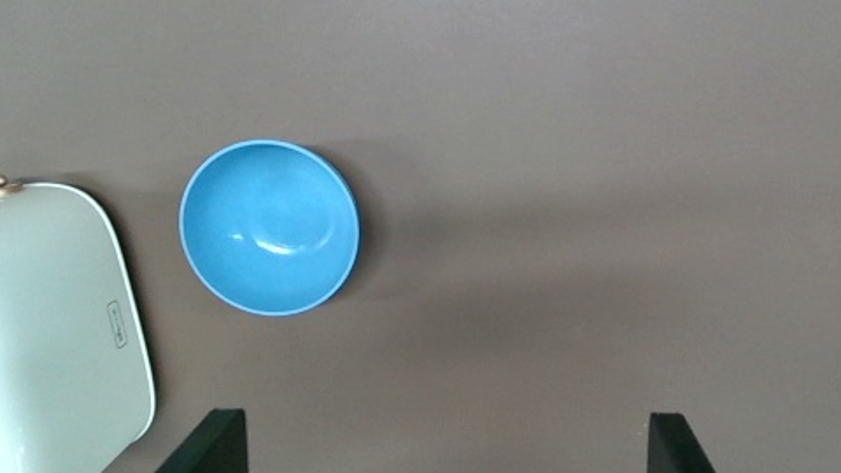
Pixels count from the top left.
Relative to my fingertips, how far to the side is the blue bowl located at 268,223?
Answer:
Left by 17.2cm.
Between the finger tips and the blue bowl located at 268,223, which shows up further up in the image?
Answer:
The blue bowl located at 268,223.
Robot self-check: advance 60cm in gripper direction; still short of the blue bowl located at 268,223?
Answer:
No.
